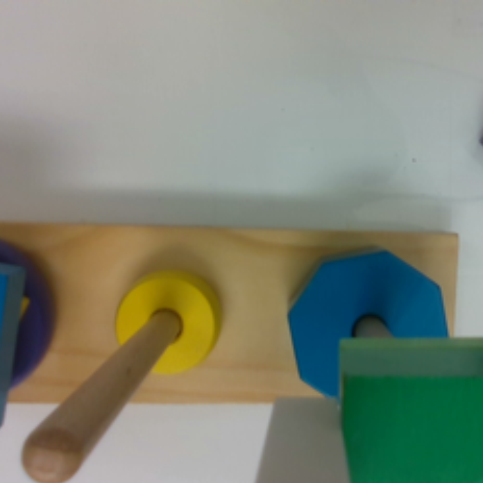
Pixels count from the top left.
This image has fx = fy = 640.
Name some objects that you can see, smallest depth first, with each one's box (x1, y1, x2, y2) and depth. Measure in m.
1. blue heptagon block: [289, 250, 448, 398]; 0.282 m
2. yellow round ring: [117, 271, 221, 375]; 0.289 m

